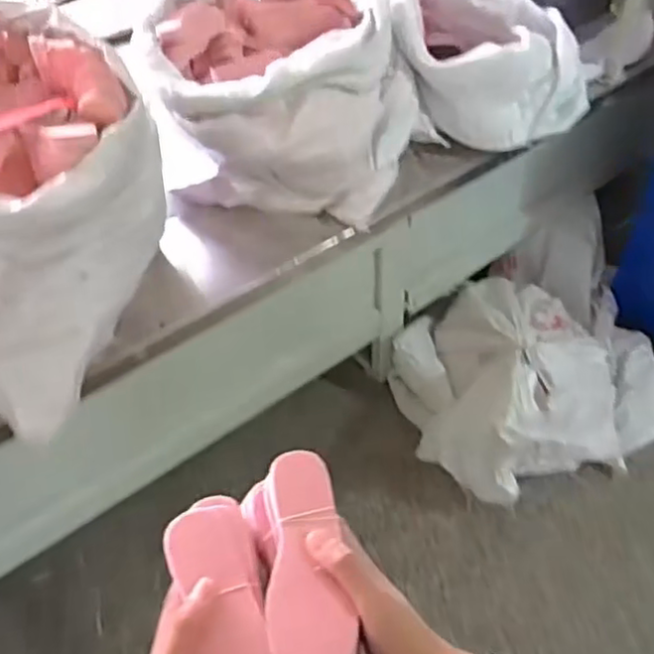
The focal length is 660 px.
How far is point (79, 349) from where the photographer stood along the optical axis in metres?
0.881

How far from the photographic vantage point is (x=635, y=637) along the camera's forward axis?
1.506 meters

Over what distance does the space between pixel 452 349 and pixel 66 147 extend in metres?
1.167

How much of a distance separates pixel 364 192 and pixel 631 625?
3.871 ft

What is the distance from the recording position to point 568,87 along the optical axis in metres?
1.294

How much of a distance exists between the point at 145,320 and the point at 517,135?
31.61 inches

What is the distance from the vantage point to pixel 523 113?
50.58 inches

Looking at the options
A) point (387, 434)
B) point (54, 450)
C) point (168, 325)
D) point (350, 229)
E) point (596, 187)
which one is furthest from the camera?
point (596, 187)

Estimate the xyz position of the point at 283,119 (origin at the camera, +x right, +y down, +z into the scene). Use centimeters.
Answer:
(-7.1, -33.9, 107.3)

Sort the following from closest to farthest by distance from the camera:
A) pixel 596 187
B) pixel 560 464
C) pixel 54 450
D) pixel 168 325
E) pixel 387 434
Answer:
pixel 168 325 → pixel 54 450 → pixel 560 464 → pixel 387 434 → pixel 596 187

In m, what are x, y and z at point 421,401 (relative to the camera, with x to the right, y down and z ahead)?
(0.253, 0.199, 1.766)

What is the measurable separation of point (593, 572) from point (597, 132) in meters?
1.363

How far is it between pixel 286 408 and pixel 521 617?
0.767m

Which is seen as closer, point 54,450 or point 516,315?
point 54,450

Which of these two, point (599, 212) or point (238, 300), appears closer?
point (238, 300)

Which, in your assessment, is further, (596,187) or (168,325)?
(596,187)

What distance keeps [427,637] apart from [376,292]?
1238 mm

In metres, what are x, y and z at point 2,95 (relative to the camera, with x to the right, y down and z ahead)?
(-0.486, -0.347, 0.991)

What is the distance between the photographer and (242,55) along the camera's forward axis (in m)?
1.205

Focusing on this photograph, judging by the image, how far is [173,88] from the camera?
3.319ft

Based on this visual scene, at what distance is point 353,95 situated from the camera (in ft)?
3.575

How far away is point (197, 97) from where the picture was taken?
1008 mm

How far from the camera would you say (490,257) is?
1.962 m
